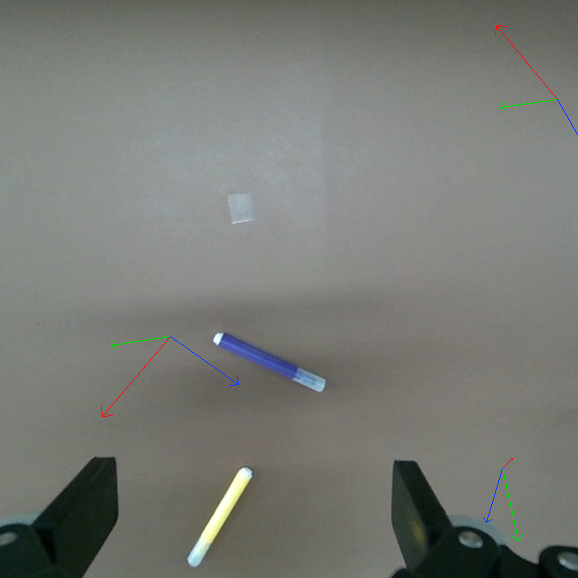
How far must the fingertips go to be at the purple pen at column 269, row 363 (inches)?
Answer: 14.0
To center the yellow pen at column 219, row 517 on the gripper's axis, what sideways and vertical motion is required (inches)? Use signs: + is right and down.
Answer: -2.6, +8.8
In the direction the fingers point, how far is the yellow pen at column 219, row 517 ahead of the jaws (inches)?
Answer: 13.7
